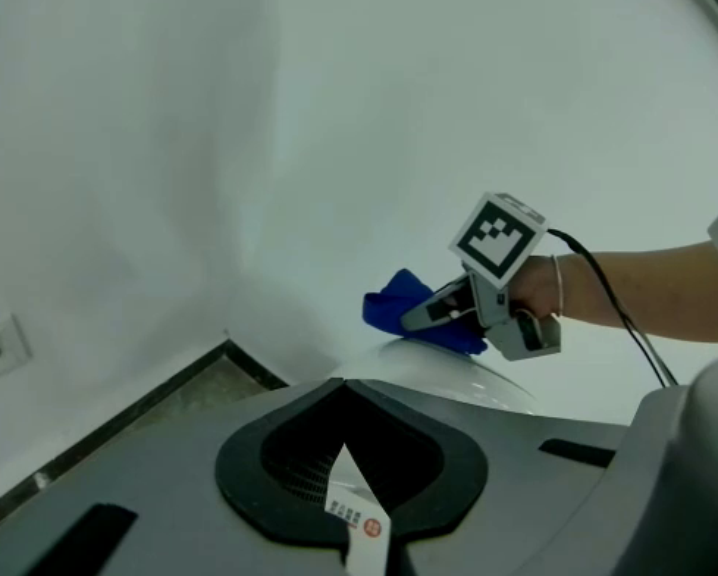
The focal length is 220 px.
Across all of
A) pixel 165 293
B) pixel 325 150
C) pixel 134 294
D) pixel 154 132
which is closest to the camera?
pixel 154 132

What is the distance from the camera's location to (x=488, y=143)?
1.296ft

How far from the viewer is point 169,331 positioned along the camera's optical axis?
436 millimetres

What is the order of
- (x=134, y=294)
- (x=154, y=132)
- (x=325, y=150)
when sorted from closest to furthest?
(x=154, y=132) < (x=134, y=294) < (x=325, y=150)

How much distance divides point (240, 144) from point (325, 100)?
245 millimetres

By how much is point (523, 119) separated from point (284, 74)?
535 millimetres

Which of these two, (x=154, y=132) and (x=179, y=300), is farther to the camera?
(x=179, y=300)

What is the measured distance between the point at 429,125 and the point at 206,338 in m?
0.857

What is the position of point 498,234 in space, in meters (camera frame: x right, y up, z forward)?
(0.126, 0.046, 0.181)

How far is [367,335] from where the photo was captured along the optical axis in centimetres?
59.4

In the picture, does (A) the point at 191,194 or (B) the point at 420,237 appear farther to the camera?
(B) the point at 420,237

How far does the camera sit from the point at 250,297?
2.104 ft

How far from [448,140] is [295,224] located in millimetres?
416

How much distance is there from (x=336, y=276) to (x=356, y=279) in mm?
50

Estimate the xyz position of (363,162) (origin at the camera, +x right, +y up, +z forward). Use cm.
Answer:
(1.4, 28.8, 46.5)

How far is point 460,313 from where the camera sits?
0.235 metres

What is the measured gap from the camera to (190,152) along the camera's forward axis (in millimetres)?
264

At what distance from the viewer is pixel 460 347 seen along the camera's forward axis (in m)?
0.262

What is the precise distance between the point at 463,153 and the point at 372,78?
27.8cm

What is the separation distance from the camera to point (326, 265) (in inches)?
21.98

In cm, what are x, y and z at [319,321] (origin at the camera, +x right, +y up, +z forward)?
(-10.9, -9.3, 60.9)

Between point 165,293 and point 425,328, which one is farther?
point 165,293

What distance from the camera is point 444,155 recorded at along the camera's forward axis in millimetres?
425
